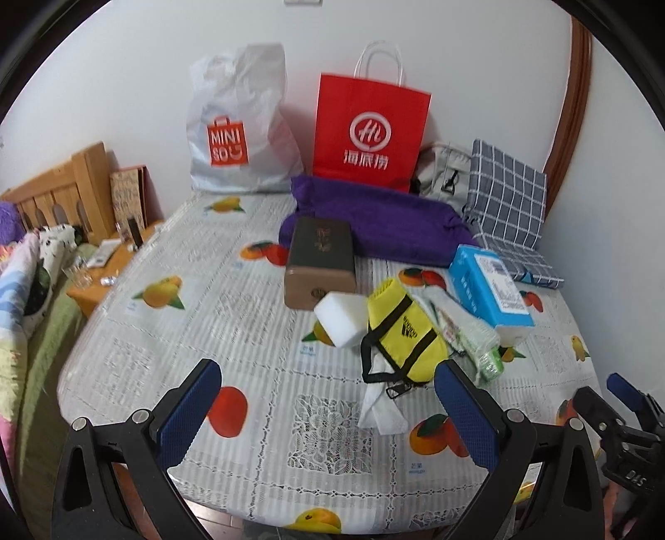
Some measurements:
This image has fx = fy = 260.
A guess about which side of the white foam block at (340,318) the soft blue tissue pack is on turned out incorrect. Which side was guessed, left or right? Return JSON. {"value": "left"}
Suppose the white foam block at (340,318) gets towed away from the soft blue tissue pack. Which side of the white foam block at (340,318) is at the back, right or left? Return JSON. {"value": "right"}
